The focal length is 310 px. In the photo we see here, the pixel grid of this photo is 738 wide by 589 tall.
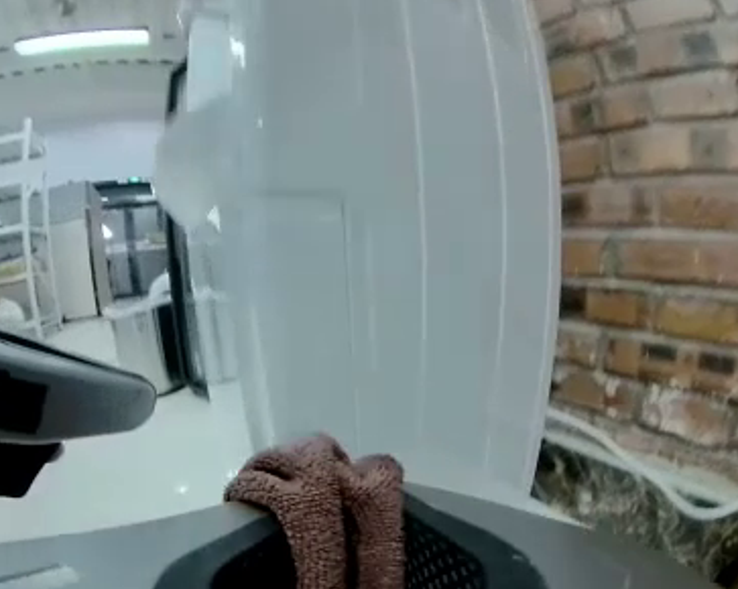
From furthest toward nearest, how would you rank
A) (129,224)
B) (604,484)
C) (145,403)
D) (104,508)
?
(129,224) → (104,508) → (604,484) → (145,403)

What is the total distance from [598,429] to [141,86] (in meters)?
4.561

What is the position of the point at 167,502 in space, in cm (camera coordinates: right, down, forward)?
(-37.1, 37.5, 42.1)

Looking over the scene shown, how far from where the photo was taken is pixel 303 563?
0.055 m

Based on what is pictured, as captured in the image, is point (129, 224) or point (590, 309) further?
point (129, 224)

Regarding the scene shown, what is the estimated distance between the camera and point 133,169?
134.42 inches

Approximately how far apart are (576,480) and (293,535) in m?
0.500

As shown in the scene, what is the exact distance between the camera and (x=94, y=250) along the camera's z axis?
327.4cm

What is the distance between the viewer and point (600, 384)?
361 mm

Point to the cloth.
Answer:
[340,549]

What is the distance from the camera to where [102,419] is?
0.097 m

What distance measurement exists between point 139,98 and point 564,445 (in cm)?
459.6

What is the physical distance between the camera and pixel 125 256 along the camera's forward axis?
3.668 meters

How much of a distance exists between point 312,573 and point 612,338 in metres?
0.449

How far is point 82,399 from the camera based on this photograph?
0.087 metres

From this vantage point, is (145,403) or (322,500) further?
(145,403)

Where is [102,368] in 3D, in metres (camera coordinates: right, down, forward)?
(-0.118, 0.030, 0.107)

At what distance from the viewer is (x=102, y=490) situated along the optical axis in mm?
418
